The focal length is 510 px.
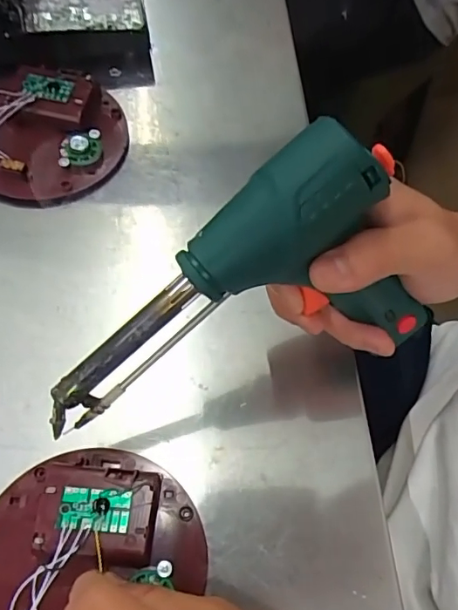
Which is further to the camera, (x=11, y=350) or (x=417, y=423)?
(x=417, y=423)

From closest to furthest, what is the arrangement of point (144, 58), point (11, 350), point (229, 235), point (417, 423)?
point (229, 235) → point (11, 350) → point (417, 423) → point (144, 58)

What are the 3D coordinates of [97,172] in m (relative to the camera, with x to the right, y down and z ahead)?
(-0.095, -0.093, 0.388)

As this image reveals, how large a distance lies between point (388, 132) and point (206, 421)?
98.5cm

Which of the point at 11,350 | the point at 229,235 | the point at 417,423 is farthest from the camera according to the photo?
the point at 417,423

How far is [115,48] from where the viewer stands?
448mm

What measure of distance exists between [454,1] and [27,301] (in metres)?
0.804

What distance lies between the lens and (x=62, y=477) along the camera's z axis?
0.871 feet

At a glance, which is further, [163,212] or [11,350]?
[163,212]

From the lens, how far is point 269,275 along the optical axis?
0.734ft

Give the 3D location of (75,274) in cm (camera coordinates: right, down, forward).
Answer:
(-10.3, -1.7, 35.2)

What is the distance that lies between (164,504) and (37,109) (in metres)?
0.302

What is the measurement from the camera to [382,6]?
81.6 cm

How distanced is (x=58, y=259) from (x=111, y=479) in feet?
0.534

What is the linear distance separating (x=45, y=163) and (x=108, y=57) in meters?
0.129

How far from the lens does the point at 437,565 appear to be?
0.967 feet

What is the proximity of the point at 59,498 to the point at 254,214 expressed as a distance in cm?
17.6

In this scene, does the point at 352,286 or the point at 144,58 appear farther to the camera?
the point at 144,58

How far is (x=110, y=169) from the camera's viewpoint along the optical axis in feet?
1.279

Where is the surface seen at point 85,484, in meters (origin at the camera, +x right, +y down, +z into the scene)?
(-0.076, 0.096, 0.264)

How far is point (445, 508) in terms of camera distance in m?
0.290

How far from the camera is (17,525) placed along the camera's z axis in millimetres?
268

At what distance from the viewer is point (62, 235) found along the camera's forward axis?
368 mm
